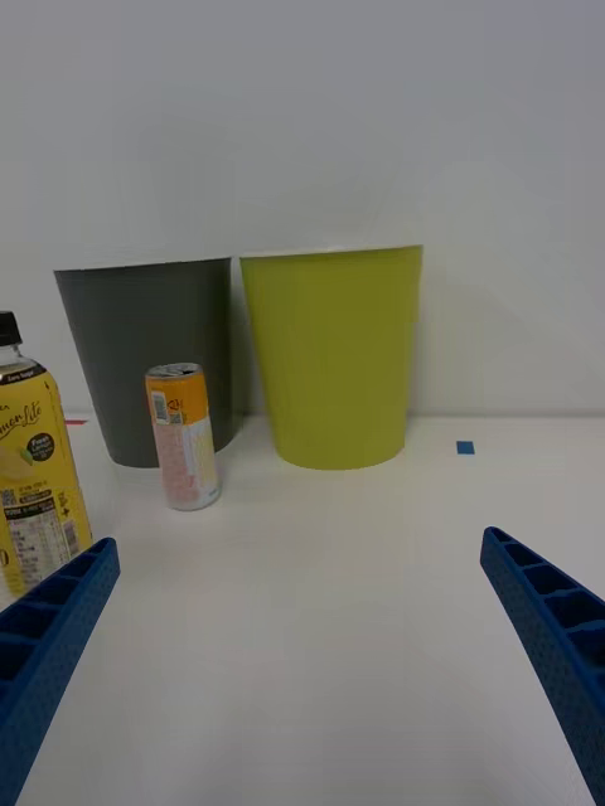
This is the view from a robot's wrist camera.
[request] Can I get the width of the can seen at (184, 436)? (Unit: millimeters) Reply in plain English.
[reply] A gripper closing on the can seen at (184, 436) needs an opening of about 51 millimeters.
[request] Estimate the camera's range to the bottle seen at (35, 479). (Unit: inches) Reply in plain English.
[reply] Looking through the camera, the bottle seen at (35, 479) is about 13.4 inches away.
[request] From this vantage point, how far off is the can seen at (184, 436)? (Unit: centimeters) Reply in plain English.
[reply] The camera is separated from the can seen at (184, 436) by 44.7 centimeters.
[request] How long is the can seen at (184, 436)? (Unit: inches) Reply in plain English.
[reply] Taking its longest dimension, the can seen at (184, 436) measures about 5.5 inches.
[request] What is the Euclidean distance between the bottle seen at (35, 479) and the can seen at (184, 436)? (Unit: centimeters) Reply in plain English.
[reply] Going straight from the bottle seen at (35, 479) to the can seen at (184, 436) covers 13.4 centimeters.
